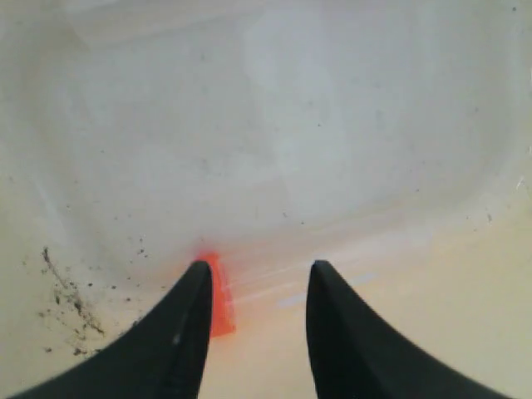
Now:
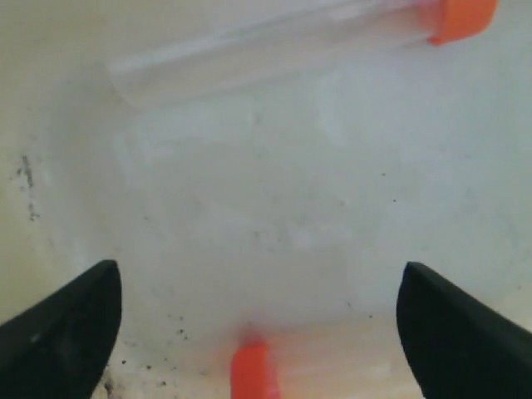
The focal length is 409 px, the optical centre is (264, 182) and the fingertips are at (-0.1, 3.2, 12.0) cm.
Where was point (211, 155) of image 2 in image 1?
[157, 92]
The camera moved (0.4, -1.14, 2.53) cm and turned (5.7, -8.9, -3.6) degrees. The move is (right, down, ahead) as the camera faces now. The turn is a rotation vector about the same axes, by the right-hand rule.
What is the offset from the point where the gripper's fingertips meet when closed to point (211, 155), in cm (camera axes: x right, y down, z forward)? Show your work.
In image 1: (157, 92)
Lens distortion: small
With the camera's turn undone = (157, 92) rotated by (-5.7, 8.9, 3.6) degrees = (228, 131)
Disparity in y = 131 - 155 = -24 px
Pixels from centre = 131 - 182 = -51 px
Depth = (focal length * move down - pixels from centre * move ahead) / disparity = (409 * (-1.14) - (-51) * 2.53) / (-24) = (-466.26 - (-129.03)) / (-24) = -337.23 / (-24) = 14.1 cm
Right of the camera = (x - centre x) * depth / focal length = (211 - 264) * 14.1 / 409 = -1.8 cm
Down from the camera = (y - centre y) * depth / focal length = (155 - 182) * 14.1 / 409 = -0.9 cm
From the fingertips = (right, down, depth) - fingertips = (-1.8, -0.9, 14.1) - (-0.1, 3.2, 12.0) = (-1.7, -4.1, 2.1) cm
If I closed now, would that point be between the fingertips? no
